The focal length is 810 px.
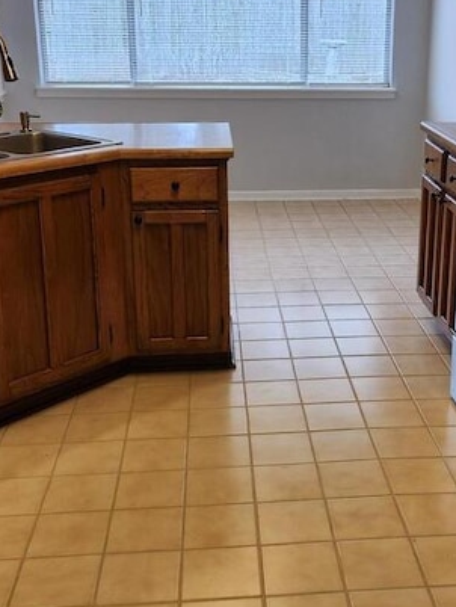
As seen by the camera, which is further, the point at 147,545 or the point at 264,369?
the point at 264,369

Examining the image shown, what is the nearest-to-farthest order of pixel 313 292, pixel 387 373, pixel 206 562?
pixel 206 562 → pixel 387 373 → pixel 313 292

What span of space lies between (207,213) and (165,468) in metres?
0.98

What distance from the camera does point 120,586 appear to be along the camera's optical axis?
2.12m

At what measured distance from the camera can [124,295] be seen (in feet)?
10.4

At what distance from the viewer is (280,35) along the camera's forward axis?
18.8 feet

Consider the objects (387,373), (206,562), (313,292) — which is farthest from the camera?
(313,292)

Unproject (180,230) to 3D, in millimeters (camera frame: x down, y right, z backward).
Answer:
(-281, -177, -3098)

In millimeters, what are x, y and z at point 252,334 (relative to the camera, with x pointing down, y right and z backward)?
(137, 117, -3689)

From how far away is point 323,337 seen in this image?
3.63m

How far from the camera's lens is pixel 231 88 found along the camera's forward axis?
5790 mm

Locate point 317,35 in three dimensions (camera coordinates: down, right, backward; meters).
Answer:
(-1.94, 0.65, -5.76)

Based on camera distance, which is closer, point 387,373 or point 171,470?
point 171,470

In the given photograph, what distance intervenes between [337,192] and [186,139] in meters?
3.11

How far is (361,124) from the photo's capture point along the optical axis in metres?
5.91

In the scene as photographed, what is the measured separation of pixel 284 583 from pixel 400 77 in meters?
4.55

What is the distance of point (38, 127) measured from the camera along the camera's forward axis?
3444 mm

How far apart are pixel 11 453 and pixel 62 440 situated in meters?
0.17

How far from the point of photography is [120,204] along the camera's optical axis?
3034mm

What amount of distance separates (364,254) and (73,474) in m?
2.68

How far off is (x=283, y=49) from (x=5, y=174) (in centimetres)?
364

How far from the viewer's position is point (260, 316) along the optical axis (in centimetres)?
390

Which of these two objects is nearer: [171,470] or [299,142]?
[171,470]
